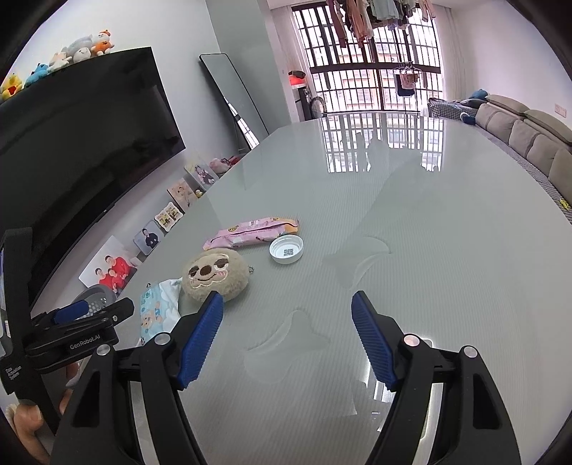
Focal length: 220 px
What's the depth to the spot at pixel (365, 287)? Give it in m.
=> 0.205 metres
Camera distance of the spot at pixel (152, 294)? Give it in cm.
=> 20.5 centimetres
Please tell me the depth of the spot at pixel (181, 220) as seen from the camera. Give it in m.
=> 0.405 metres
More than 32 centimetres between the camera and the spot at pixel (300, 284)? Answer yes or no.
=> no
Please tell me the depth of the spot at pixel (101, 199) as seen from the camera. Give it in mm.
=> 738 millimetres
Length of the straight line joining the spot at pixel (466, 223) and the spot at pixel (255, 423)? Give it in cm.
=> 33.5 centimetres
